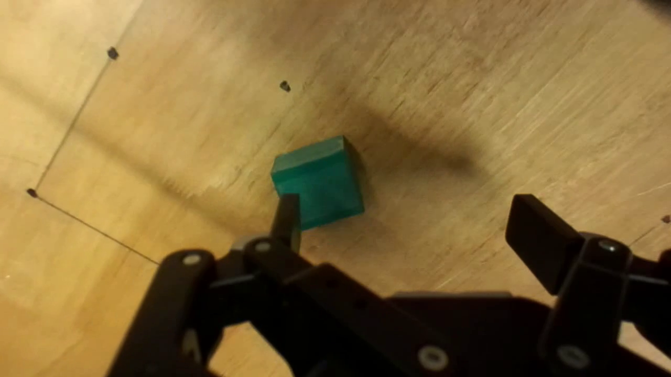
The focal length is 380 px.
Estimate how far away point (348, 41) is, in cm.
19.9
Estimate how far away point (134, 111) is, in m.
0.216
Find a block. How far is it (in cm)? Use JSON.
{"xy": [326, 183], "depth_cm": 19.1}
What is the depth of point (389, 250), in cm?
24.1
